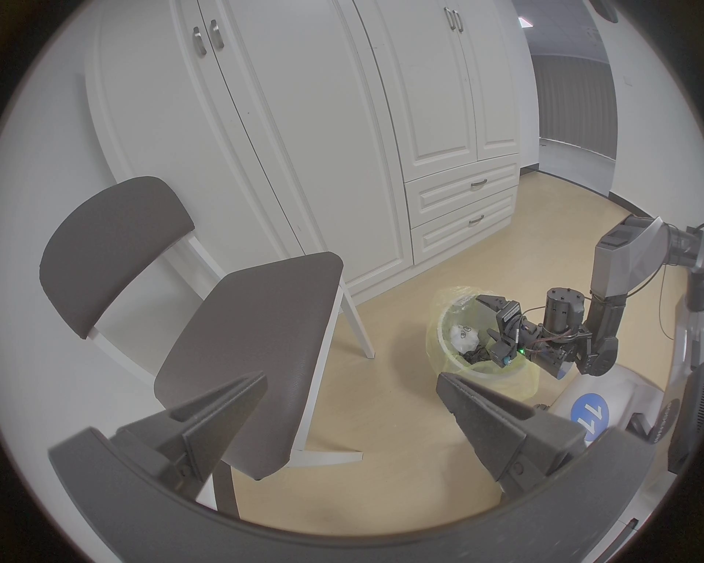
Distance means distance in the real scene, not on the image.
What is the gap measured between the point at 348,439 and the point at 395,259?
66.8 cm

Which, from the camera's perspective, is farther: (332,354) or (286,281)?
(332,354)

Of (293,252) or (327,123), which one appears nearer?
(327,123)

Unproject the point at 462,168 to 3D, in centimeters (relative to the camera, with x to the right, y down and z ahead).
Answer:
(44.3, -45.4, 61.6)

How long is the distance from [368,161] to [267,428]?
642mm

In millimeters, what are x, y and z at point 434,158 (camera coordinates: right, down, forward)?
(296, -440, 565)

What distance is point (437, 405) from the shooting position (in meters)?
0.466

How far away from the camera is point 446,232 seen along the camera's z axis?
0.783 meters

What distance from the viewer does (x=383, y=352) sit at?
2.137 ft

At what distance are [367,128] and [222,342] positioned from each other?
0.631 meters

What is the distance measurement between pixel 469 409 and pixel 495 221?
1.169 m

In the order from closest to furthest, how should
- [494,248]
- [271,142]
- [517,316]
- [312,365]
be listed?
[312,365] → [517,316] → [271,142] → [494,248]

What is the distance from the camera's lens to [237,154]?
37.7cm

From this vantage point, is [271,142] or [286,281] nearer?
[286,281]

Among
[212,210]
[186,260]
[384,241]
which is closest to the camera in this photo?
[212,210]

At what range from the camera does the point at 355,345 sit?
0.706 m

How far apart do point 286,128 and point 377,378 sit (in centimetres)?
78.1

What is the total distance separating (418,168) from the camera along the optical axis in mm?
567

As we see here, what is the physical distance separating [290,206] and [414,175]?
424 millimetres

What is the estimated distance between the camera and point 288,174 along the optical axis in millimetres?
455

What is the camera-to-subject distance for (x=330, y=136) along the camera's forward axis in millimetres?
432

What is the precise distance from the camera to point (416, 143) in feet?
1.692

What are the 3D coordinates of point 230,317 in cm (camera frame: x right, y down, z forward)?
(-23.3, 6.8, 32.7)
